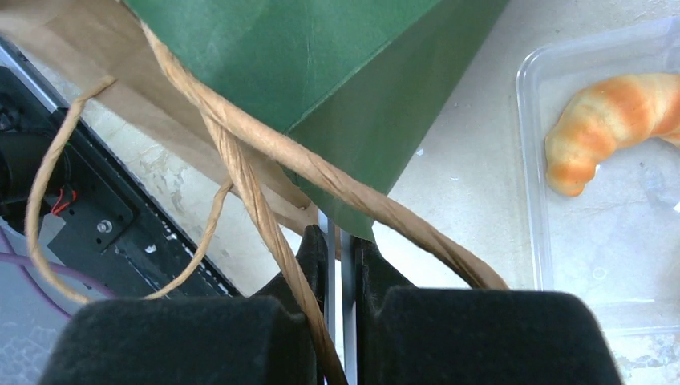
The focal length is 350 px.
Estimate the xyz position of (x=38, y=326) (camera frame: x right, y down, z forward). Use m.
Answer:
(-0.363, 0.152, 0.403)

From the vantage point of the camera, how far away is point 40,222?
1.216ft

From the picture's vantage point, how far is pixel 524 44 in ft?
0.878

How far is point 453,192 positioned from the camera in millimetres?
302

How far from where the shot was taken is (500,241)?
0.306 m

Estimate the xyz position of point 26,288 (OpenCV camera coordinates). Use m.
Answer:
(-0.368, 0.105, 0.393)

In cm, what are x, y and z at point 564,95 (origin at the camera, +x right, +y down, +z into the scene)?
(17.3, -8.1, 27.1)

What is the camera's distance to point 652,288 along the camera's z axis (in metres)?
0.294

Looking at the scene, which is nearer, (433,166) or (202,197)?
(433,166)

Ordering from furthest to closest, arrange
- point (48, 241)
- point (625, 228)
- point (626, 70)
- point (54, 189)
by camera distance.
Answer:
point (48, 241), point (54, 189), point (625, 228), point (626, 70)

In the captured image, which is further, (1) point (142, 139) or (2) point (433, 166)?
(1) point (142, 139)

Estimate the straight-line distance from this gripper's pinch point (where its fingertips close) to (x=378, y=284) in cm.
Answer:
6.5

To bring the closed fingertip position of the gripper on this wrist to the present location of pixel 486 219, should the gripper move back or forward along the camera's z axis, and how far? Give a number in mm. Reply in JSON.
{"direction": "forward", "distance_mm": 153}

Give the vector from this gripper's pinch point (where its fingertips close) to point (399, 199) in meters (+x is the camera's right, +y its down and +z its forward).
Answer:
(0.049, -0.014, 0.162)

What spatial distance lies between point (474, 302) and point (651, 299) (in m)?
0.372

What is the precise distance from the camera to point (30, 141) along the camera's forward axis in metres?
0.313

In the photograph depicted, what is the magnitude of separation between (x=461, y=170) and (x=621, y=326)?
0.202 m

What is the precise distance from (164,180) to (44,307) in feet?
0.748

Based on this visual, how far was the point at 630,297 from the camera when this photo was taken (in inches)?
11.75

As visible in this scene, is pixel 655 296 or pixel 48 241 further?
pixel 48 241

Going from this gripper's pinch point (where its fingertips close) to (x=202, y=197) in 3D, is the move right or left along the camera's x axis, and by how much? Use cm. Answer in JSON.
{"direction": "left", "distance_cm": 14.1}

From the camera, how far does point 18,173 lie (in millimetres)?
293

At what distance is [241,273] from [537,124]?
1.002 ft

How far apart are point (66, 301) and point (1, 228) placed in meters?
0.104

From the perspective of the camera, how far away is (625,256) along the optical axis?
0.291 m

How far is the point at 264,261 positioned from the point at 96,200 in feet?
0.599

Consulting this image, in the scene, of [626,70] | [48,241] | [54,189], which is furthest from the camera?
[48,241]
